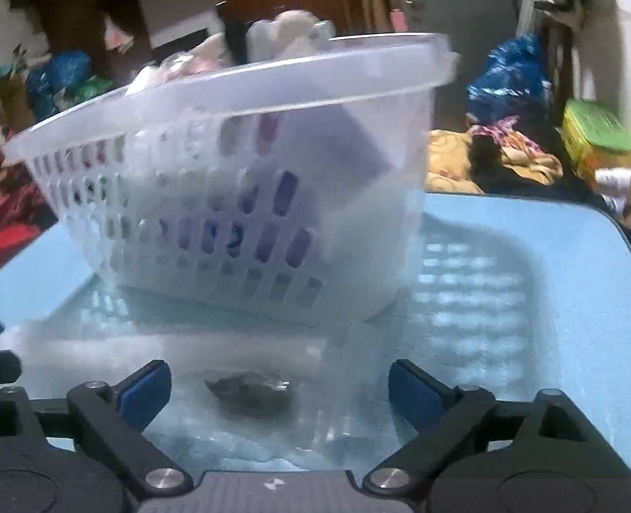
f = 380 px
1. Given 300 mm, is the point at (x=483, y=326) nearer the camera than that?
Yes
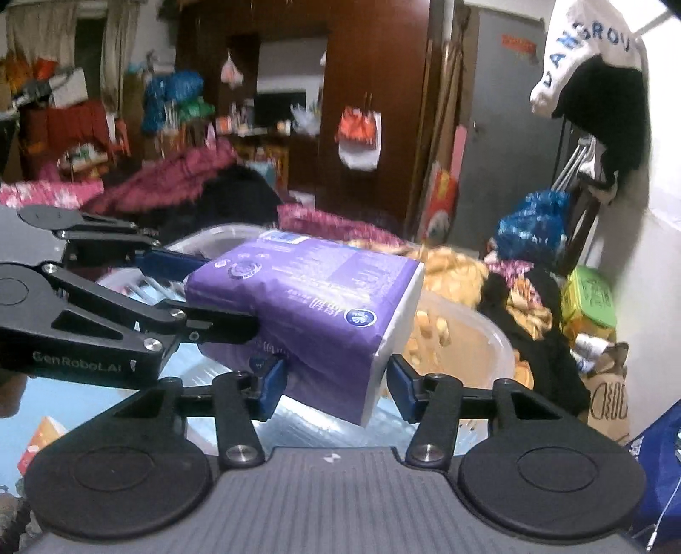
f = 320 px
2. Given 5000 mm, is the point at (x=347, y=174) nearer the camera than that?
Yes
